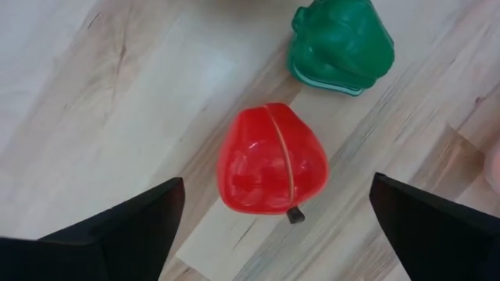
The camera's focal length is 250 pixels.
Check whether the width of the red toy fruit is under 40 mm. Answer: No
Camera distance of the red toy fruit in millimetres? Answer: 118
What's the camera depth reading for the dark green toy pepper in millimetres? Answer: 120
